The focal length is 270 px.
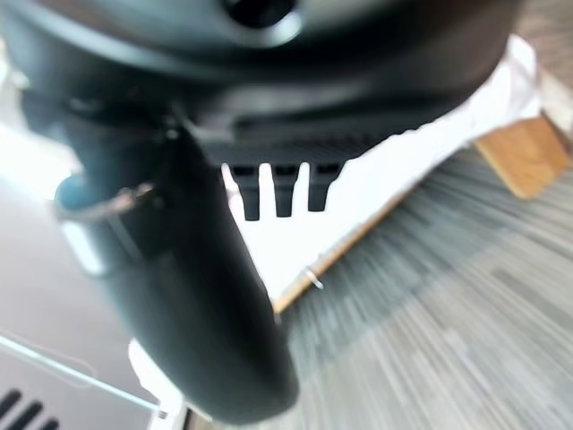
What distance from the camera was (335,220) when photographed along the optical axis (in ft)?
2.49

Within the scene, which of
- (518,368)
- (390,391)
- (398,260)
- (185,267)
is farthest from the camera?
(398,260)

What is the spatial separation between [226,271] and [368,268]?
4.344ft

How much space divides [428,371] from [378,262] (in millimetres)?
551

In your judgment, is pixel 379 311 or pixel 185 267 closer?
pixel 185 267

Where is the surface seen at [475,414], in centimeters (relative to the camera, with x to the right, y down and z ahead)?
(43.8, 43.9, 61.9)

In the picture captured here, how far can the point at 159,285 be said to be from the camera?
6.8cm

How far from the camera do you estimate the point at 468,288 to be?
0.81 meters

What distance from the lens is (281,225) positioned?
0.80 metres

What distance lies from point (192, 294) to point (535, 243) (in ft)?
3.12

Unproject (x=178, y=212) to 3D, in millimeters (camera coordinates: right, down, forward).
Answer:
(-27, -3, 68)

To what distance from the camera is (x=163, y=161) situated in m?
0.07

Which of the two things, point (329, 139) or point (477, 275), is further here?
point (477, 275)

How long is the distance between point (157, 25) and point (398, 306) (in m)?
1.11

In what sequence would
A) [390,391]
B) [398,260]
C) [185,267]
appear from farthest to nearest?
[398,260] > [390,391] > [185,267]

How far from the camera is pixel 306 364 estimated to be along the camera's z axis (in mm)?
1292

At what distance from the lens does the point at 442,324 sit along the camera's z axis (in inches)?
32.27

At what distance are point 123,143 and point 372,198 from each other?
70.4 cm

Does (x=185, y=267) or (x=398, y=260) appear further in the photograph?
(x=398, y=260)

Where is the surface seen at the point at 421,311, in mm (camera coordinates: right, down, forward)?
(457, 295, 914)

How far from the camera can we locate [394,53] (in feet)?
0.21

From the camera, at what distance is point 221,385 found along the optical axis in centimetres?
8.4

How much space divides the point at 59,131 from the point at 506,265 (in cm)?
97.2
